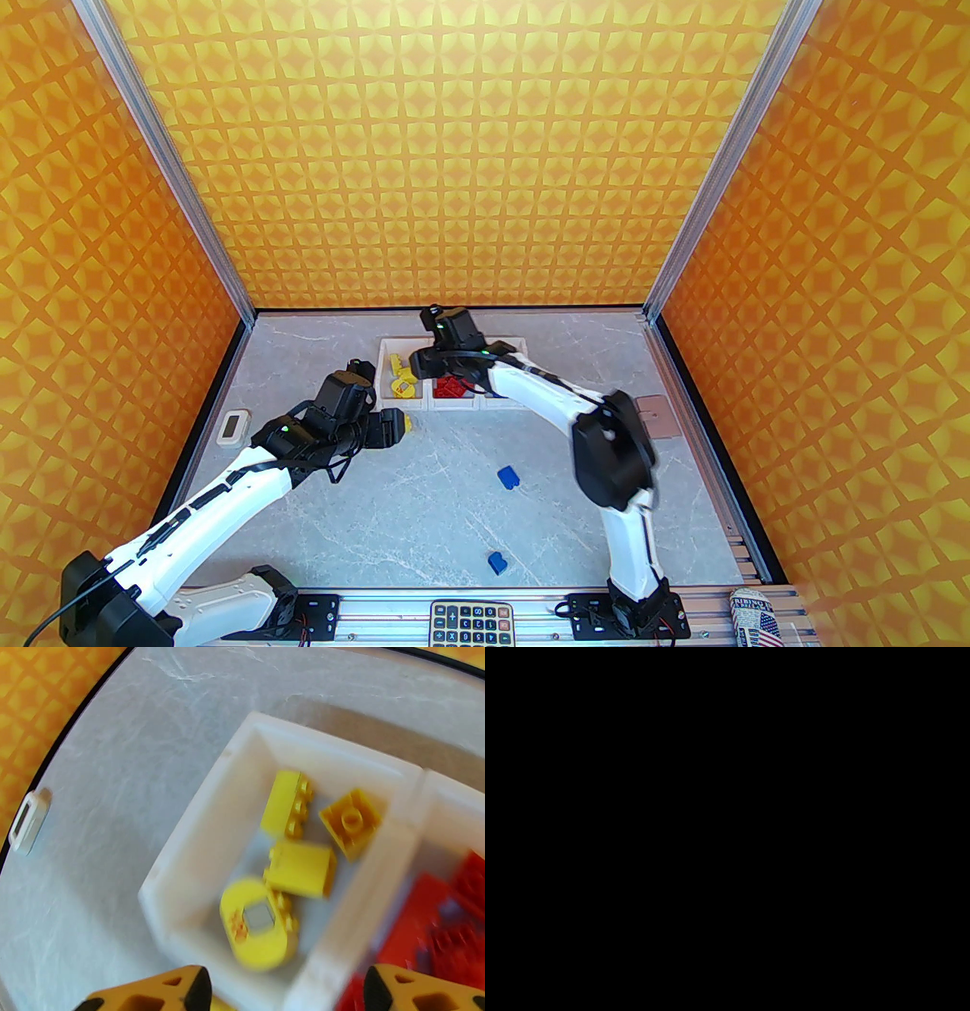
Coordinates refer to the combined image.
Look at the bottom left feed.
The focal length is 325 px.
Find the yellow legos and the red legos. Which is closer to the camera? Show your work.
Yellow legos: at (299, 866), depth ≈ 20.9 cm
Red legos: at (466, 927), depth ≈ 17.0 cm
Comparison: 17.0 < 20.9
Answer: red legos
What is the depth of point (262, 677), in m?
0.34
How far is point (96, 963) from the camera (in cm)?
26.2
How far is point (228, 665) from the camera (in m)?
0.36
